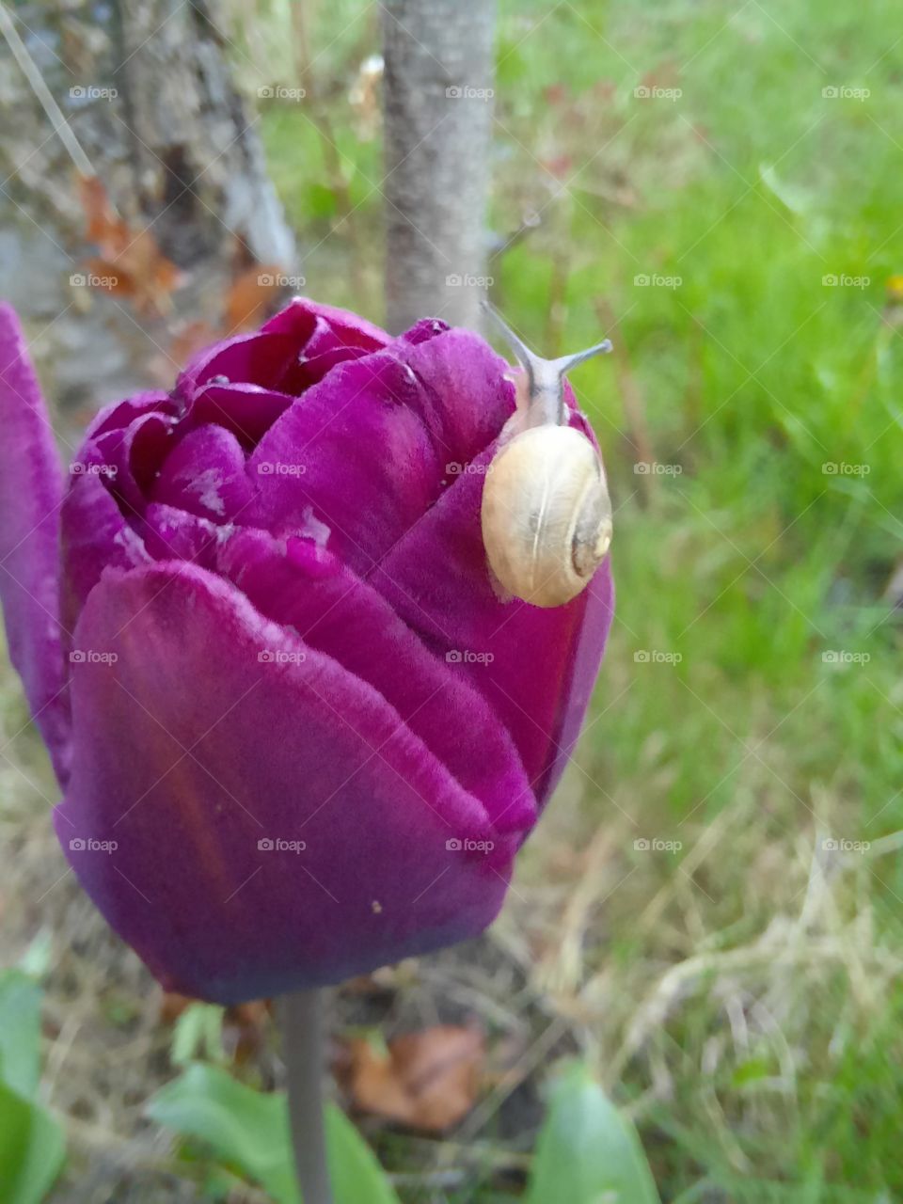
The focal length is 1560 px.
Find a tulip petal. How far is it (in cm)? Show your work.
Location: (248, 787)
Endpoints: (78, 640), (425, 950)
Size in pixels = sqrt((425 - 78)**2 + (950 - 640)**2) = 465 px
True size ~ 3.9 cm
Depth = focal length * true size / size in pixels = 1560 * 3.9 / 465 = 13.1 cm
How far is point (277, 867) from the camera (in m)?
0.131
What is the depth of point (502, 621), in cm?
13.5
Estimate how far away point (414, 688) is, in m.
0.131
